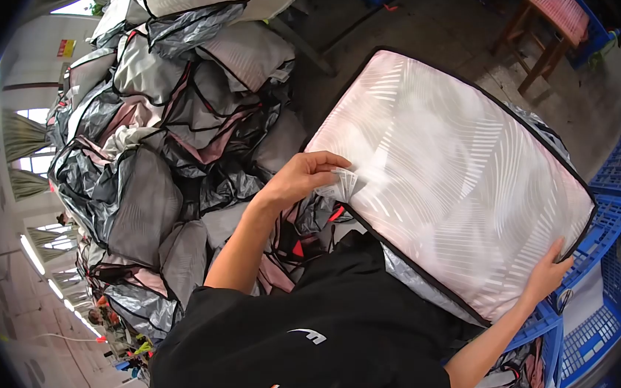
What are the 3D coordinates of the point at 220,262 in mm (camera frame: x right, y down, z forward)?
(-156, 117, 357)

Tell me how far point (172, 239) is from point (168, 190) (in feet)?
0.57

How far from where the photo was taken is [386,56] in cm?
39.7

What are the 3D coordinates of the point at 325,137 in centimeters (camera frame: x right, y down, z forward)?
(2.9, -11.2, 44.1)

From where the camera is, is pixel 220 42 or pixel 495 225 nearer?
pixel 495 225

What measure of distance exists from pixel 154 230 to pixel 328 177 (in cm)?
65.8

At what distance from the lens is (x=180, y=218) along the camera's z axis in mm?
817

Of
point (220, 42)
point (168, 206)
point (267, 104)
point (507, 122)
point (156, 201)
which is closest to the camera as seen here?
point (507, 122)

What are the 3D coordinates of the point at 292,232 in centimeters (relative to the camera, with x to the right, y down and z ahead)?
(-9.0, 18.9, 109.7)

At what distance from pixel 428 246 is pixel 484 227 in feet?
0.37

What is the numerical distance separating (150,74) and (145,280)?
28.24 inches

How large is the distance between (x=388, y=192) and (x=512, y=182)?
9.42 inches

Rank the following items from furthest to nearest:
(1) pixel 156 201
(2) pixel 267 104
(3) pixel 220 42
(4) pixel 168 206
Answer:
(2) pixel 267 104 > (4) pixel 168 206 > (1) pixel 156 201 > (3) pixel 220 42

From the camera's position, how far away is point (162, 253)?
66.0cm

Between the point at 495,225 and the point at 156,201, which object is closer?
the point at 495,225

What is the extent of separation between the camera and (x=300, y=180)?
0.35 m

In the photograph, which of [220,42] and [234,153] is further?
[234,153]

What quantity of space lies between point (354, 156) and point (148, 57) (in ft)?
2.43

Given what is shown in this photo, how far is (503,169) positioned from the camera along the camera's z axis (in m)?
0.29

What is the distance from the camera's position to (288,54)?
719 millimetres

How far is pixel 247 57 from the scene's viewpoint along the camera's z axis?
0.61 metres

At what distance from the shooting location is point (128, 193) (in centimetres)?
47.7

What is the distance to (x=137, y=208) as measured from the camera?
545 millimetres
